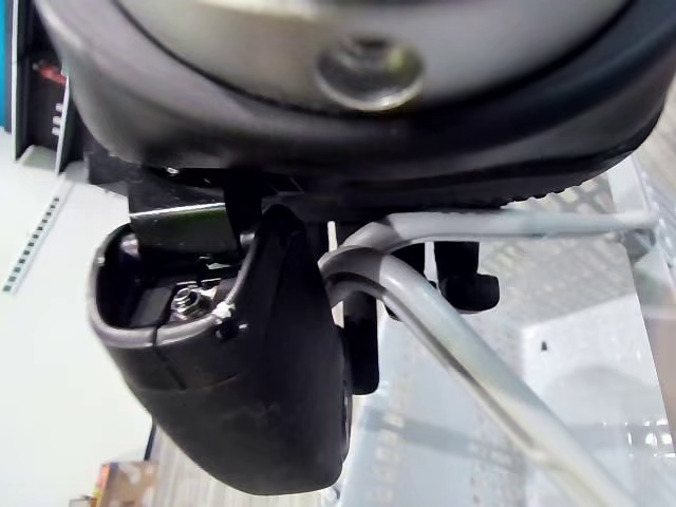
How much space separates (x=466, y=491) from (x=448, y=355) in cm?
28.1

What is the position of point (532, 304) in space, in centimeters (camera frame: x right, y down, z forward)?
(20.3, 5.0, 34.4)

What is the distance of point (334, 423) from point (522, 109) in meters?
0.077

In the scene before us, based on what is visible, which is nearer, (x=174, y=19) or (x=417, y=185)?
(x=174, y=19)

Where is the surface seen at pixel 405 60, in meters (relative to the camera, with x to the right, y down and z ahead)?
(0.008, -0.027, 0.043)

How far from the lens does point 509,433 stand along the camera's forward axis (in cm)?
8.2

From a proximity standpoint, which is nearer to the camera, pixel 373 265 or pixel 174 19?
pixel 174 19

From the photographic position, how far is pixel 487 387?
0.080 m

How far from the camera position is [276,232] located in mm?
60

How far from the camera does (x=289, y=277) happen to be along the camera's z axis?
0.061 metres

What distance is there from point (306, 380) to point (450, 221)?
2.09 inches

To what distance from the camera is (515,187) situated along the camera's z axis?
0.224ft

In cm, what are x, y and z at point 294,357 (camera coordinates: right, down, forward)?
(-1.0, 1.9, 6.1)

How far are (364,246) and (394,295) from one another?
0.015 meters

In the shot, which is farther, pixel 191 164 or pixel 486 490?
pixel 486 490

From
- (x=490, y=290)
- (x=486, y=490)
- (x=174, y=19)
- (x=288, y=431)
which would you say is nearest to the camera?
(x=174, y=19)

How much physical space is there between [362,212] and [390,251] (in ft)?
0.050

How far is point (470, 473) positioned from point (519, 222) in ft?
0.949

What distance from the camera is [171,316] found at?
5.3cm

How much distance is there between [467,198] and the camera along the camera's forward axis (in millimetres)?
74

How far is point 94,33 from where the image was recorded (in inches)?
1.66

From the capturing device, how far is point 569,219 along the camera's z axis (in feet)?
0.391

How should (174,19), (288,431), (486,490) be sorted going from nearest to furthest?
(174,19)
(288,431)
(486,490)
